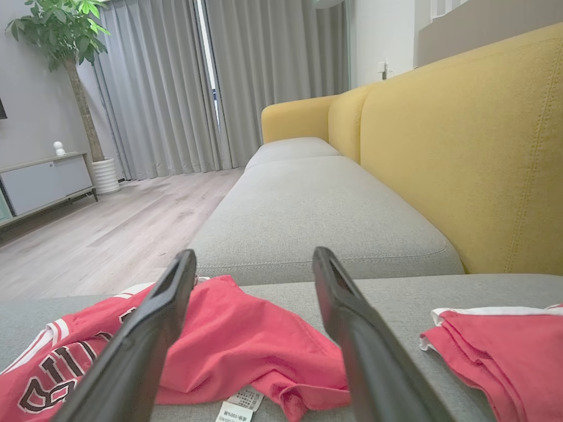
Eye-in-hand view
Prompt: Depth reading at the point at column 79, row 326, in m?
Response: The z-distance from the camera to the point at column 79, row 326 is 0.31 m.

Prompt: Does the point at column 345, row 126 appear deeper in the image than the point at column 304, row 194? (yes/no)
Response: Yes.

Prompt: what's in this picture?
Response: A gripper is over a grey sofa with yellow backrests, with red and white clothing lying on the seat and a potted plant, a low cabinet and grey curtains in the background.

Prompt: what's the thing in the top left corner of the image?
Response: It's a tall potted plant with green leaves.

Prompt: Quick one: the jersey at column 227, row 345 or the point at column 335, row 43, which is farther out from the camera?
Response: Of the point at column 335, row 43 and the jersey at column 227, row 345, the more remote from the camera is the point at column 335, row 43.

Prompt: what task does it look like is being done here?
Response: It looks like clothes are being picked up or folded on the sofa.

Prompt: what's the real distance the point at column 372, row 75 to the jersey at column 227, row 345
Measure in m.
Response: The segment joining the point at column 372, row 75 and the jersey at column 227, row 345 has a length of 2.55 m.

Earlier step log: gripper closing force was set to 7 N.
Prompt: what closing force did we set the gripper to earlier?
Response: The closing force was set to 7 N.

